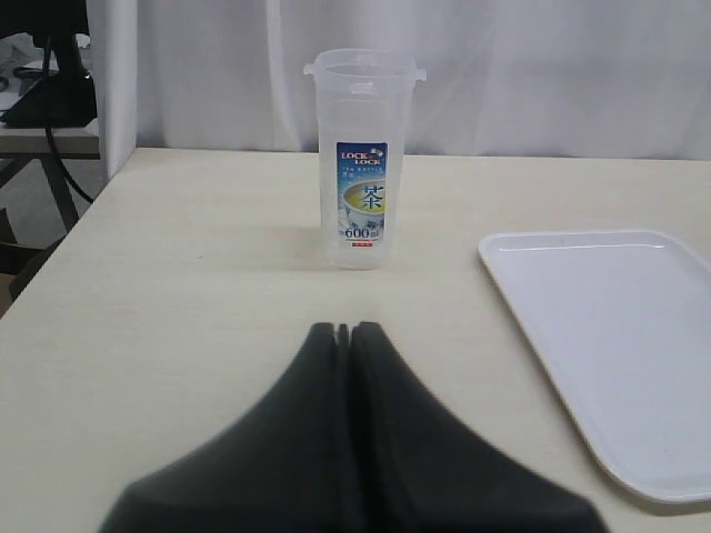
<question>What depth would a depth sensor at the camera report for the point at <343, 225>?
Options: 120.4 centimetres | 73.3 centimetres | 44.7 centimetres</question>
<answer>44.7 centimetres</answer>
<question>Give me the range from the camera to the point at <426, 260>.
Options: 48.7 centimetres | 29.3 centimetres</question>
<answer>48.7 centimetres</answer>
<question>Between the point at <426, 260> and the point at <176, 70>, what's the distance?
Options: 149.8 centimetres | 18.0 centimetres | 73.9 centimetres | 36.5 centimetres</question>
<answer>36.5 centimetres</answer>
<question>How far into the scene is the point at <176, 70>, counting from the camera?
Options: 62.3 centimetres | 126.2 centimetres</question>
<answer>62.3 centimetres</answer>
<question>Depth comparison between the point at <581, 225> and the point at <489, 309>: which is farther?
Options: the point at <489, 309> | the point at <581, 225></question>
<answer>the point at <581, 225></answer>
